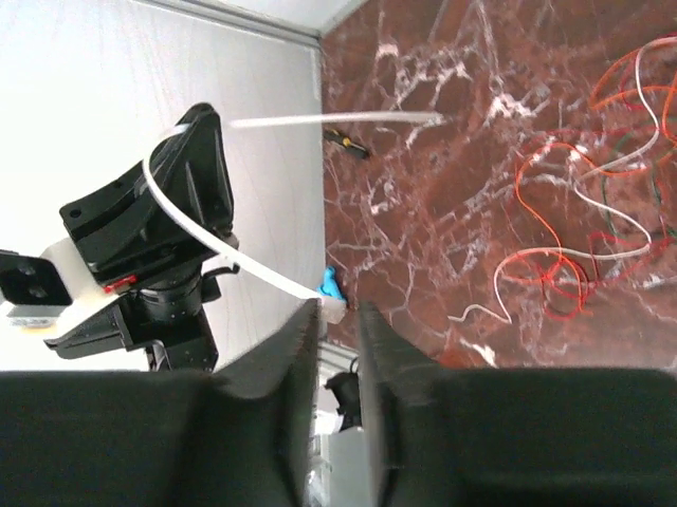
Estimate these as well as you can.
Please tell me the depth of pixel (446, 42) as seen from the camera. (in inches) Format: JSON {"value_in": 24.9}
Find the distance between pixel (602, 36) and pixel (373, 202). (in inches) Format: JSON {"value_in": 17.2}
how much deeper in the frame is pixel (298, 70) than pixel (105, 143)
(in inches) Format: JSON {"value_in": 8.2}
